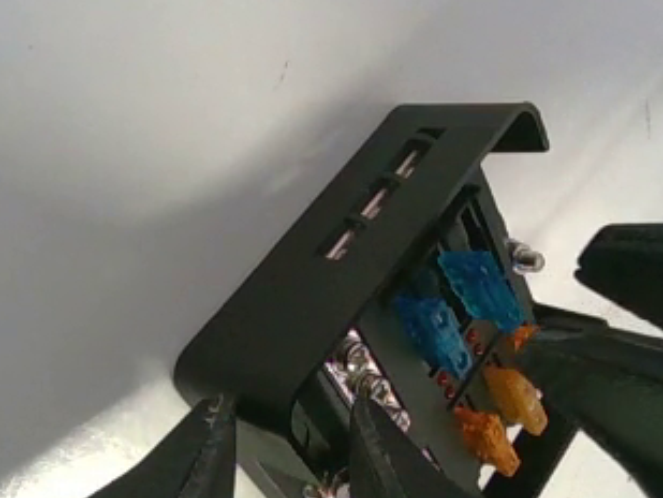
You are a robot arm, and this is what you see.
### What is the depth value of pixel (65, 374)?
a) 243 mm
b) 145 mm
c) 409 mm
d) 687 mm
b

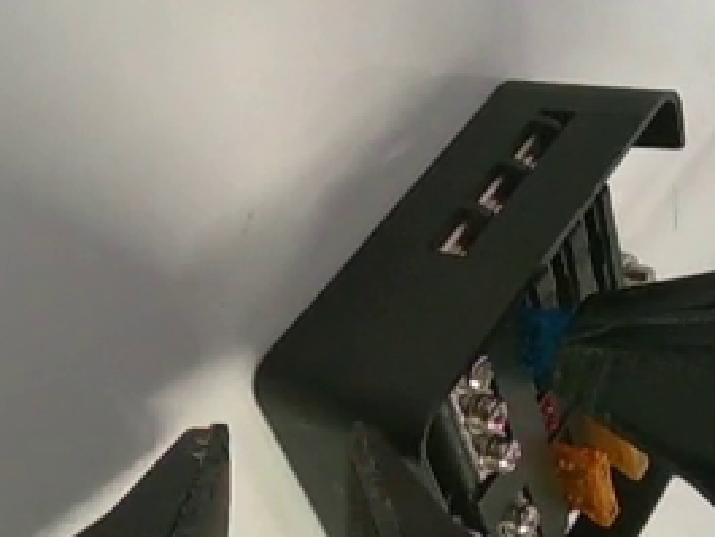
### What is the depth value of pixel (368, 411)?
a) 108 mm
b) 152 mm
b

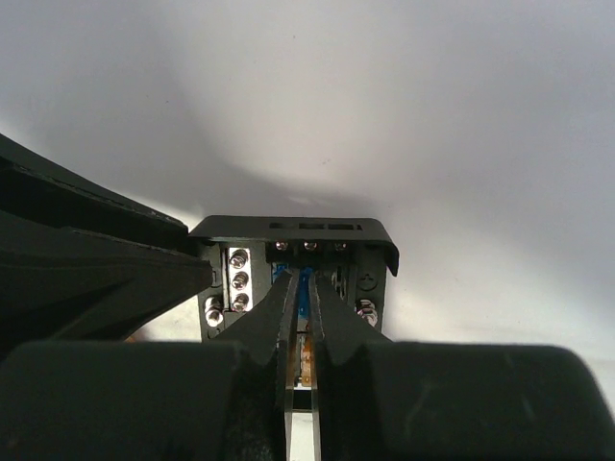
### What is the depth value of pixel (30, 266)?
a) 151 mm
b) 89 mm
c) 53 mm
b

